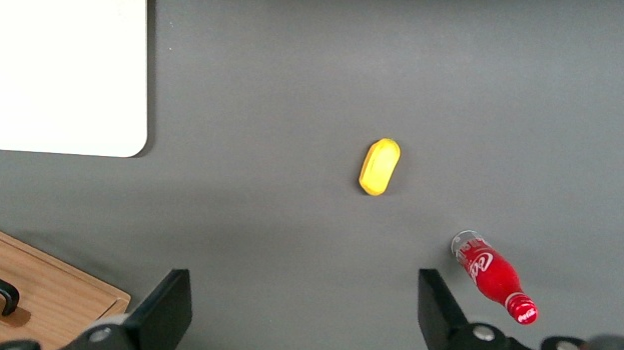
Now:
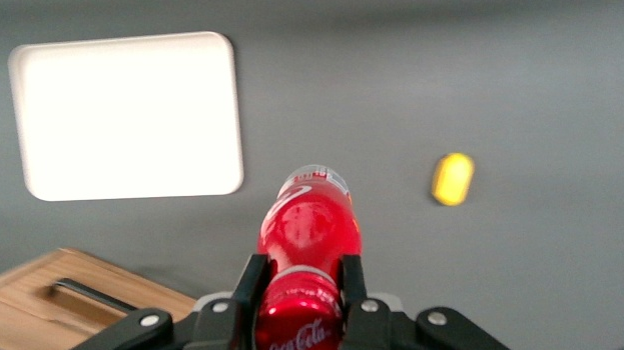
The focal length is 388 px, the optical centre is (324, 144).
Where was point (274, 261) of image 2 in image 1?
moved
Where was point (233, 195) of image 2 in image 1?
[137, 159]
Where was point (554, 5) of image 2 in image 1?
out of view
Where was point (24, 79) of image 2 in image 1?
out of view
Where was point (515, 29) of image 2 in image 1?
[464, 11]
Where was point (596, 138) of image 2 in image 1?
[534, 139]
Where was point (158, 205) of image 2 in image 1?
[49, 162]
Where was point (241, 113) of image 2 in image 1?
[154, 67]
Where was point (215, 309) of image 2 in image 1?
on the gripper
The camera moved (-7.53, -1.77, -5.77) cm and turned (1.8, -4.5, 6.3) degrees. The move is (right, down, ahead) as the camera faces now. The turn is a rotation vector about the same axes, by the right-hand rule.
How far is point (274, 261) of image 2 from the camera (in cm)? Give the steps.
Match in image 1: it moved, so can't triangulate
Estimated depth ≈ 15.3 cm
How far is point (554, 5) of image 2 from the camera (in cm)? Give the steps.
Match in image 1: out of view, so can't triangulate
Estimated depth ≈ 58.9 cm
